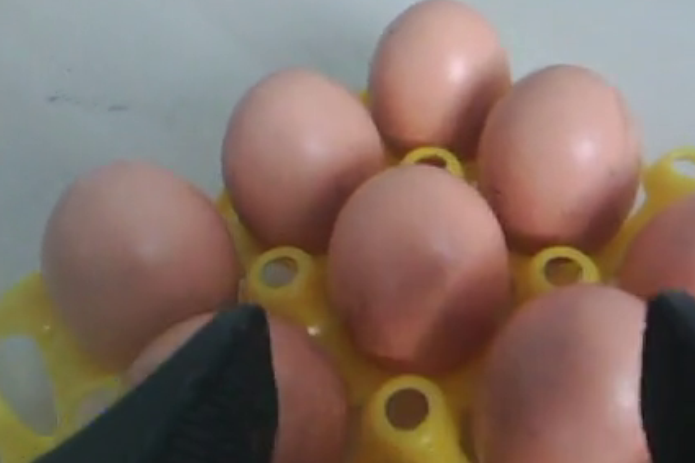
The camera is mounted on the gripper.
fingertip-to-brown egg at (x=138, y=247) distance = 0.093 m
